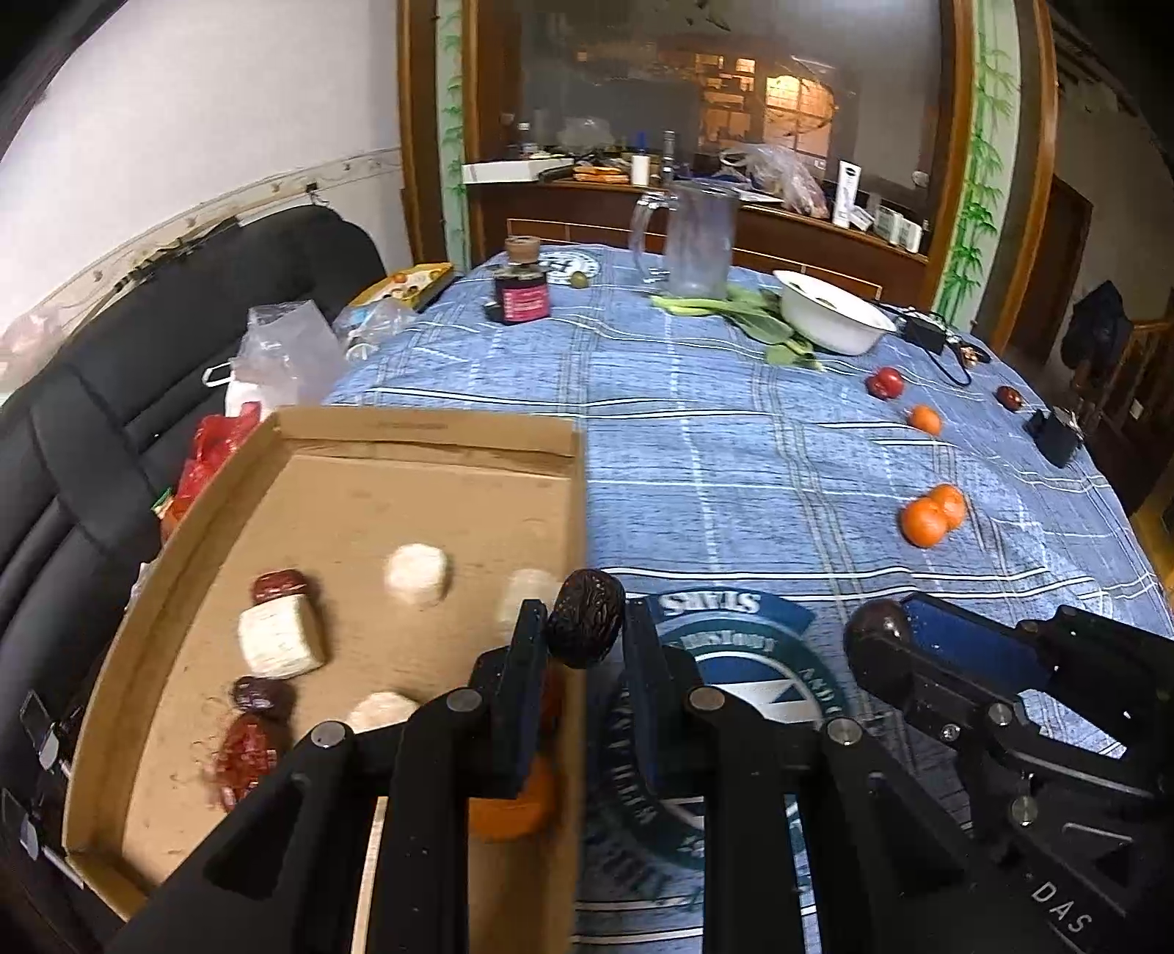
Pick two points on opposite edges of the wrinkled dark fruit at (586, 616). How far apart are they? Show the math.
Real size ~ 2.8 cm
Endpoints: (565, 665), (607, 573)
Size in the image = sqrt((607 - 565)**2 + (665 - 573)**2) = 101 px
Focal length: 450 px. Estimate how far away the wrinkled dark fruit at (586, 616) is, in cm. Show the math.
Depth = focal length * real size / size in the image = 450 * 2.8 / 101 = 12.5 cm
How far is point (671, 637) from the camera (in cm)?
19.6
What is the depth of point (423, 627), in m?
0.188
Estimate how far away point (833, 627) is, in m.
0.200
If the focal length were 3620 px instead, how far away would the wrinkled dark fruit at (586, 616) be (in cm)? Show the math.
Depth = focal length * real size / size in the image = 3620 * 2.8 / 101 = 100.4 cm
